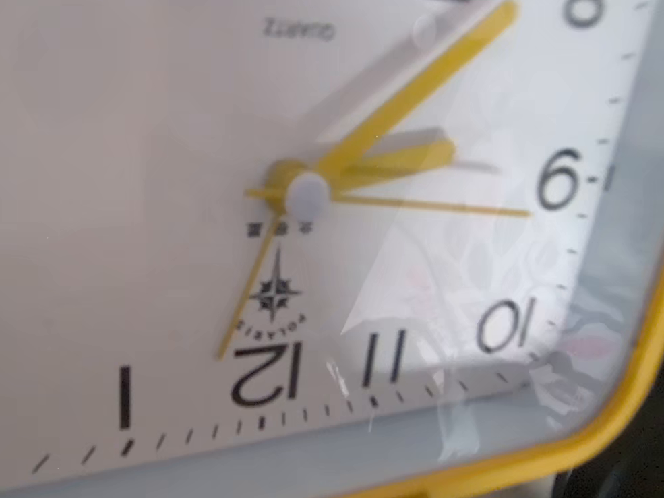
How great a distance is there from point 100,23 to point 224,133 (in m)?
0.020

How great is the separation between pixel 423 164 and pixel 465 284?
22 millimetres

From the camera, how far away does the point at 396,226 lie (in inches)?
2.97

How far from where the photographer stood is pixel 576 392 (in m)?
0.101

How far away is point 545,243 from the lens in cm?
9.0

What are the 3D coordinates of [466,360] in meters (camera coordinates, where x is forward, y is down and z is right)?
(0.090, 0.018, 0.022)

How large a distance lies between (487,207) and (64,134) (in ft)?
0.216

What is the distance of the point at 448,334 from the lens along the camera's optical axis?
0.283 ft

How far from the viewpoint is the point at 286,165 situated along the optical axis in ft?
0.211

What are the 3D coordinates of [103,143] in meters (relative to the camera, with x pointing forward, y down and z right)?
(0.052, -0.013, -0.029)

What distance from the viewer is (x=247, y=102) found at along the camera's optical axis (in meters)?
0.059

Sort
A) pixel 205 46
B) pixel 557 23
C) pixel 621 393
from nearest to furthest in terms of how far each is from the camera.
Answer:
pixel 205 46, pixel 557 23, pixel 621 393

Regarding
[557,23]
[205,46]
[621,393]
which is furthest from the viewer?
[621,393]

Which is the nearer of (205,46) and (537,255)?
(205,46)

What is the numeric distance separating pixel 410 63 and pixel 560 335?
2.31 inches

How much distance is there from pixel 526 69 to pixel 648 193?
0.033 m

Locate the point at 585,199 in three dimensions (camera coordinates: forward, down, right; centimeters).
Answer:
(9.1, -0.8, 4.1)

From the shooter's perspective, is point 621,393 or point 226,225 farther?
point 621,393

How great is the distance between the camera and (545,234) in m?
0.089

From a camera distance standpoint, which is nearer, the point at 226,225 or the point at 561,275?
the point at 226,225

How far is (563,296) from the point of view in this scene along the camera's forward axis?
0.096m

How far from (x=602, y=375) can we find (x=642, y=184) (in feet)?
0.111

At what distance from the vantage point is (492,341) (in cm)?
9.1
